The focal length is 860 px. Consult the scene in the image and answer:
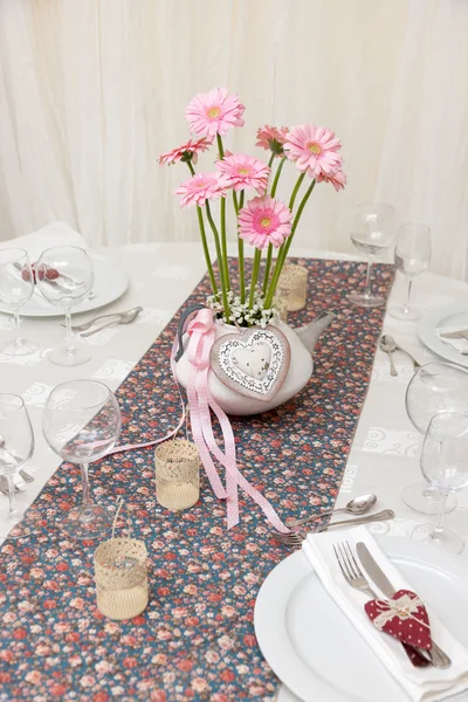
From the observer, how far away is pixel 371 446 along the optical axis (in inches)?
54.1

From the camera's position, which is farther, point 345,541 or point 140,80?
point 140,80

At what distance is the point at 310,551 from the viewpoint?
107 cm

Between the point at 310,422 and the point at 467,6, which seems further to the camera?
the point at 467,6

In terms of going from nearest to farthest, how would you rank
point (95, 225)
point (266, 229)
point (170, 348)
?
point (266, 229) → point (170, 348) → point (95, 225)

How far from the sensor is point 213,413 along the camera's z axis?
1452 mm

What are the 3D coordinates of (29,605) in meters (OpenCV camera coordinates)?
(-0.24, 0.30, 1.01)

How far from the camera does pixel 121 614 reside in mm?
993

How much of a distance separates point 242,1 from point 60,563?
2212mm

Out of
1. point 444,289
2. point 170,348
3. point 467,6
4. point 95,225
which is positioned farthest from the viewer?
point 95,225

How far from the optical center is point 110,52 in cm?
296

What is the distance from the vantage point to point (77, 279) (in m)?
1.64

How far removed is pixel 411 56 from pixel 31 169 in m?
1.42

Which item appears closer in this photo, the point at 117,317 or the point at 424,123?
the point at 117,317

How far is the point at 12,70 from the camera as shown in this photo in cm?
308

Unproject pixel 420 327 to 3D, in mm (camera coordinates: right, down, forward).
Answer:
(376, -48, 1729)

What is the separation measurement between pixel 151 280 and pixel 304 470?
826 mm

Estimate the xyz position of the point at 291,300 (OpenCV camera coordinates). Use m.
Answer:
(0.12, -0.11, 1.84)

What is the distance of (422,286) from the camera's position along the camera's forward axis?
201 cm

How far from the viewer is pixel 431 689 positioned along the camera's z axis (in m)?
0.87

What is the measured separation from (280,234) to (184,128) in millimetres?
1885

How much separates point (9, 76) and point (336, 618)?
2.67 metres

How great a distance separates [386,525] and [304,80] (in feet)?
6.74
